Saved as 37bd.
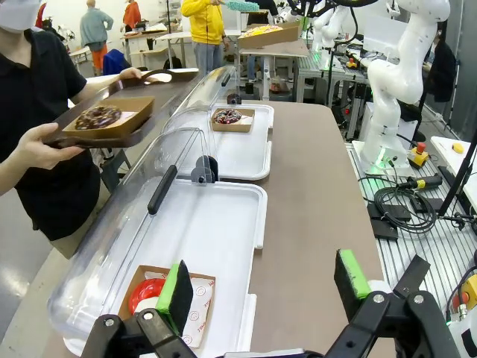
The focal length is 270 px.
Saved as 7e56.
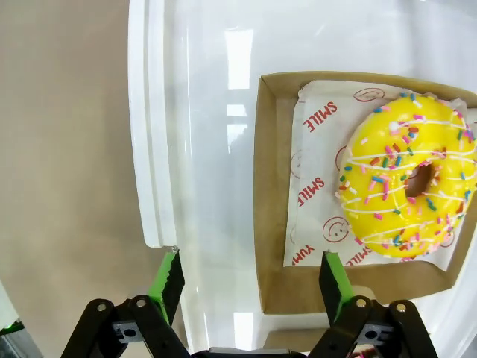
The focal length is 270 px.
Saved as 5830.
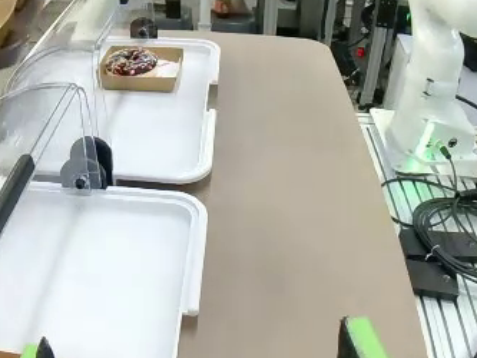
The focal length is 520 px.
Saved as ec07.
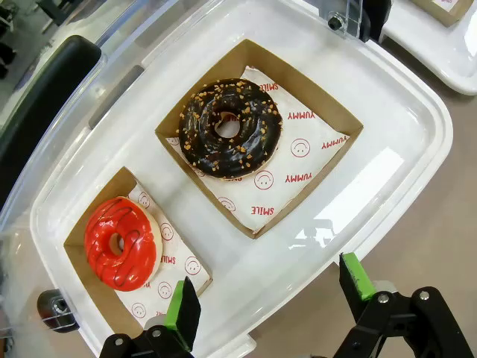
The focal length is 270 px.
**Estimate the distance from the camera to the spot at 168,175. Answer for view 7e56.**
0.140m

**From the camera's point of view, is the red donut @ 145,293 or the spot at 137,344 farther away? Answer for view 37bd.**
the red donut @ 145,293

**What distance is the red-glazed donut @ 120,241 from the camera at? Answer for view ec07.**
0.247m

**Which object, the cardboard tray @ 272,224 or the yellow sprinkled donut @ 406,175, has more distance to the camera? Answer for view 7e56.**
the cardboard tray

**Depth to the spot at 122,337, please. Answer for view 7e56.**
0.091m

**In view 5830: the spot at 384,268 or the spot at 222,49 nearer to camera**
the spot at 384,268

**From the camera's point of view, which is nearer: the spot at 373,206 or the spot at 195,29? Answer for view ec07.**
the spot at 373,206

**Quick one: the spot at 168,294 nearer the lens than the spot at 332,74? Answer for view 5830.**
yes

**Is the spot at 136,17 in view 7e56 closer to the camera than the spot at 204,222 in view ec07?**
yes

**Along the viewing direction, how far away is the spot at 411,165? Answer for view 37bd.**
0.980m

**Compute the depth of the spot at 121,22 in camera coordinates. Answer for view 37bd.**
3.830m

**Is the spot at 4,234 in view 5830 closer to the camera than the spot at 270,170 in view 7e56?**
no

